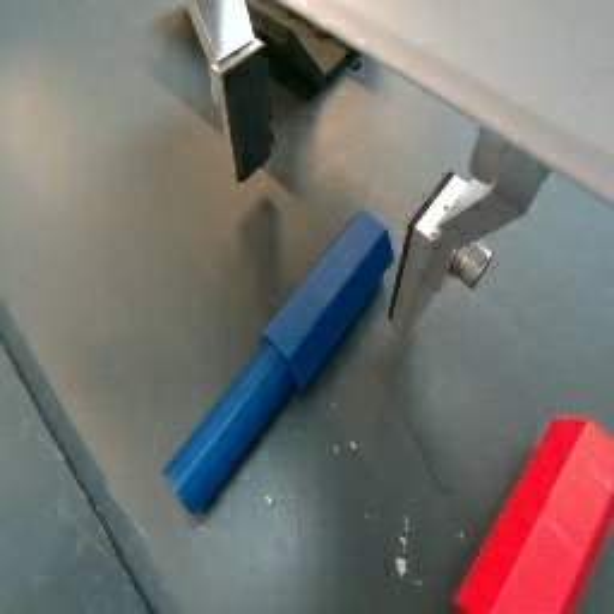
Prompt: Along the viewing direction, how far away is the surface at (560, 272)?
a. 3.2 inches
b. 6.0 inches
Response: b.

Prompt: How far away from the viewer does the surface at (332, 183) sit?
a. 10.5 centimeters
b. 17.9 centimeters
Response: b.

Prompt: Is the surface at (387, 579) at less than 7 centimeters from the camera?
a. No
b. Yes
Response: a.

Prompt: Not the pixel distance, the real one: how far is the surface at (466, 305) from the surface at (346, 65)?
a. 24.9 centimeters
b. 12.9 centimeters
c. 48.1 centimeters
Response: b.

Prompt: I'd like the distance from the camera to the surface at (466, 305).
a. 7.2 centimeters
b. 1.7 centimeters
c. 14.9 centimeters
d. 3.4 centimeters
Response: c.

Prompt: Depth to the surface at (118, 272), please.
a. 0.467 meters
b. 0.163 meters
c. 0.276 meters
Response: b.

